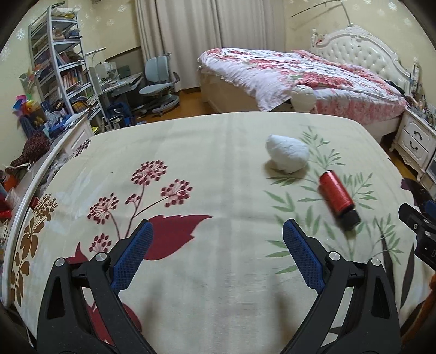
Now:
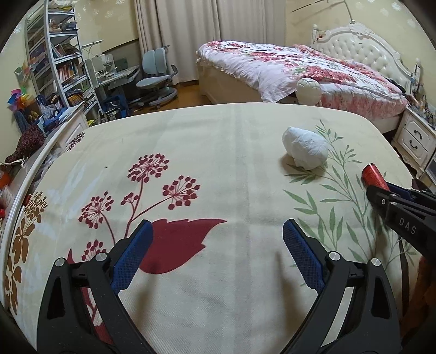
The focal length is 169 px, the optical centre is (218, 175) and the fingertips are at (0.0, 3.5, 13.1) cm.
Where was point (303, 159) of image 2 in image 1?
[284, 163]
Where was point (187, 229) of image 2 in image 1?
[179, 223]
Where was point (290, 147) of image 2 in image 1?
[271, 153]
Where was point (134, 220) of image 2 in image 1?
[136, 216]
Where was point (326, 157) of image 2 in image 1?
[307, 161]
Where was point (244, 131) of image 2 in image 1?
[233, 139]
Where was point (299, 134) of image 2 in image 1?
[279, 141]
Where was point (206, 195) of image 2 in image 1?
[197, 195]
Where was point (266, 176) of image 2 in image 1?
[250, 179]
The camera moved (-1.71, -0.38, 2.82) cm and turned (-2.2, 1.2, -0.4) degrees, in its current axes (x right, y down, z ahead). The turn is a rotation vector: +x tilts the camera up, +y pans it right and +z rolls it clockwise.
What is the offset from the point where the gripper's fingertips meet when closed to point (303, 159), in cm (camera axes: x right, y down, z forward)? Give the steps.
Same point in image 1: (284, 163)
Lens distortion: too large to triangulate
Depth ≈ 16.2 cm
Right of the camera ≈ 9.0 cm
Down from the camera ≈ -1.8 cm
From the fingertips = (right, down, depth) - fingertips = (9.0, -1.8, 16.2) - (0.0, 3.5, 13.1) = (9.0, -5.3, 3.1) cm
If I closed now, would that point be between the fingertips? no
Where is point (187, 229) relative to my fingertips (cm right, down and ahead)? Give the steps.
Same point in image 1: (179, 223)
Lens distortion: small
Corrected for the turn = (179, 223) rotated by (2.2, -1.2, 0.4) degrees = (175, 216)
Disparity in y = 216 - 229 = -13 px
Pixels from centre = 216 - 175 = 41 px
Depth = (focal length · move down - pixels from centre · move ahead) / disparity = (169 · (-0.38) - 41 · 2.82) / (-13) = (-64.22 - 115.62) / (-13) = -179.84 / (-13) = 13.8 cm
Right of the camera ≈ -2.7 cm
Down from the camera ≈ 4.6 cm
From the fingertips = (right, down, depth) - fingertips = (-2.7, 4.6, 13.8) - (0.0, 3.5, 13.1) = (-2.7, 1.1, 0.7) cm
If I closed now, would that point be between the fingertips? maybe
